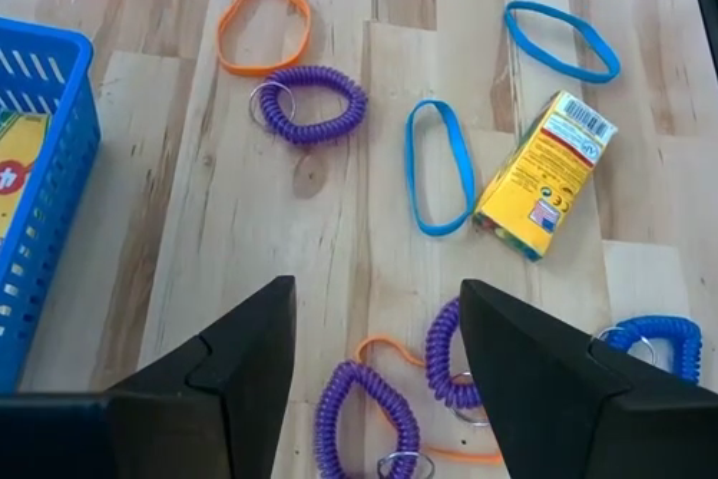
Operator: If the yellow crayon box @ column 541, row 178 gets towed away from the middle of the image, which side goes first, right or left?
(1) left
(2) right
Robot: (2) right
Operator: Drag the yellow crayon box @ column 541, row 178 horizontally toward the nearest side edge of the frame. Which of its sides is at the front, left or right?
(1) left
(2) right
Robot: (2) right
